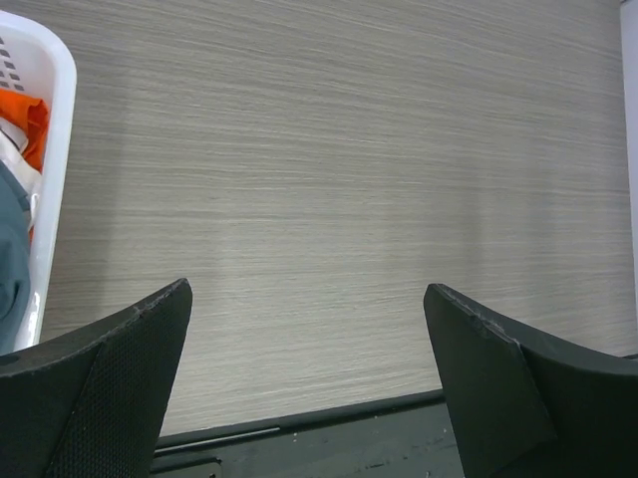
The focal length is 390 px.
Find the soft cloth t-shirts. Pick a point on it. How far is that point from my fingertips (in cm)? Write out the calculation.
Where the fingertips would meet: pixel (311, 289), depth ≈ 14.9 cm
Soft cloth t-shirts: pixel (10, 259), depth ≈ 26.6 cm
Ahead = object depth - fingertip depth = 26.6 - 14.9 = 11.7 cm
Right of the fingertips ≈ -21.0 cm
Down from the fingertips ≈ -0.6 cm
Straight-line distance = sqrt(ahead^2 + right^2 + down^2) = sqrt(11.7^2 + (-21.0)^2 + (-0.6)^2) = 24.0 cm
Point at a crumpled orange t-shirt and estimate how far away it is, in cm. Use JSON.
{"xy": [25, 123], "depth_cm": 32.4}
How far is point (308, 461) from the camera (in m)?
0.453
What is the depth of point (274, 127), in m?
0.463
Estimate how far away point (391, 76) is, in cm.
53.2
